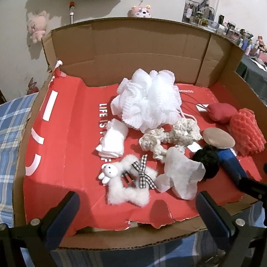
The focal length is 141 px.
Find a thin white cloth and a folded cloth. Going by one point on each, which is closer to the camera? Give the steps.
Thin white cloth: at (179, 174), depth ≈ 14.5 cm
Folded cloth: at (113, 142), depth ≈ 16.8 cm
Comparison: 14.5 < 16.8
Closer to the camera: thin white cloth
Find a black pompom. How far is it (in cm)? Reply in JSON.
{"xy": [207, 160], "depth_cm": 15.3}
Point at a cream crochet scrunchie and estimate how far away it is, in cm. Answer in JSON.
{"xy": [171, 137], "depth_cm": 17.5}
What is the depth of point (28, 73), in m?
0.828
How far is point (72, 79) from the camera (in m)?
0.212
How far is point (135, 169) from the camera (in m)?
0.156
